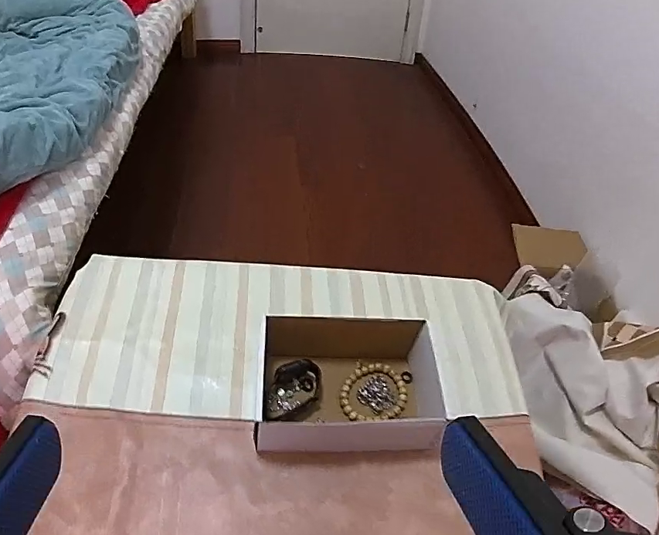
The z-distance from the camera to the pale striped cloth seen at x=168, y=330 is 52 centimeters.
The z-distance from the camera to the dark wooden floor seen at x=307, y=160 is 161 centimeters.
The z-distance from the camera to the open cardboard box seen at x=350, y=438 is 42 centimeters.
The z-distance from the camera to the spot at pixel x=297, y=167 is 157 centimeters.
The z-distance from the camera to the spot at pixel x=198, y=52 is 225 centimeters.
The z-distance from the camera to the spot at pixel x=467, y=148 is 185 centimeters.
